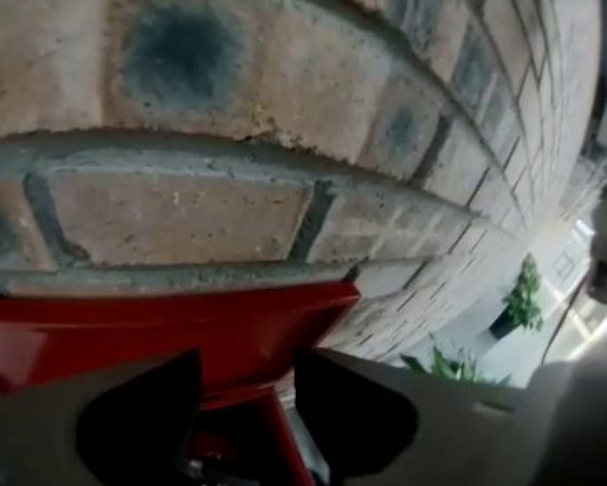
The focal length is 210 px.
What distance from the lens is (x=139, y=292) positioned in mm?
74

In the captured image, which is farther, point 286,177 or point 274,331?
point 274,331

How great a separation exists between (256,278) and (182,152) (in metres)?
0.069

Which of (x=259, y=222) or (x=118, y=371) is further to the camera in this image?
(x=259, y=222)

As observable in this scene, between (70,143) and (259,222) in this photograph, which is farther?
(259,222)

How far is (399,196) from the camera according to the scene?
12.0cm

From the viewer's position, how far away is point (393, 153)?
0.099 metres

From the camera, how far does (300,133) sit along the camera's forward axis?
0.071m

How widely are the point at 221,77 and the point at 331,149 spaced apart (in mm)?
48

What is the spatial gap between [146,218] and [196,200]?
0.063 ft

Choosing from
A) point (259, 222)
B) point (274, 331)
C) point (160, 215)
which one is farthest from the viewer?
point (274, 331)

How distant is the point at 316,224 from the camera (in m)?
0.100

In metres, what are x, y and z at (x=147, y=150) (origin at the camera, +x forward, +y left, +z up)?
(0.049, 0.045, 0.029)

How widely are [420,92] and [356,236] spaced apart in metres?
0.080

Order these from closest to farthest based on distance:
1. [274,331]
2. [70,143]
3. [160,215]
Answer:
[70,143]
[160,215]
[274,331]

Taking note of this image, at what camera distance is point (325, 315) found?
16.6 centimetres

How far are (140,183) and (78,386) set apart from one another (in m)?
0.065

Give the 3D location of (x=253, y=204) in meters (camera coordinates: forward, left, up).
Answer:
(0.078, 0.019, 0.015)

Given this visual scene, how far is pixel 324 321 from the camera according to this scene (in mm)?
170

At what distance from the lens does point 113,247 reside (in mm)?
57

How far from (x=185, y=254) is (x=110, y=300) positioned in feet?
0.154

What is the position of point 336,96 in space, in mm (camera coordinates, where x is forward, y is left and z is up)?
(69, -14, 53)

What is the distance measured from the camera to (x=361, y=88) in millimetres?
71
